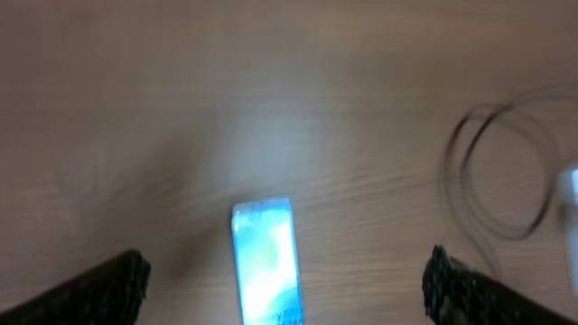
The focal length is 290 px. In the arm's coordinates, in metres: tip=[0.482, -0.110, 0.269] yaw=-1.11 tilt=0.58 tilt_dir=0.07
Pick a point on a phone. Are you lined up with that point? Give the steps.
Phone: at (262, 220)
Spot straight below the gripper: (234, 206)
Gap right in the picture ≈ 0.033 m
Gap up in the picture ≈ -0.016 m
Picture right, in the arm's axes = (cos(yaw), sin(yaw)) = (cos(-1.11), sin(-1.11)) = (0.445, -0.896)
Picture up, in the arm's axes = (-sin(yaw), cos(yaw)) = (0.896, 0.445)
Move = gap right × picture right + gap up × picture up = 0.033 × (0.445, -0.896) + (-0.016) × (0.896, 0.445) = (0.000, -0.037) m
Target = tip + move = (0.482, -0.110) + (0.000, -0.037) = (0.482, -0.147) m
Distance to move = √(0.000² + (-0.037)²) = 0.037 m
Lined up (within 0.02 m)? 0.037 ≥ 0.02, so no
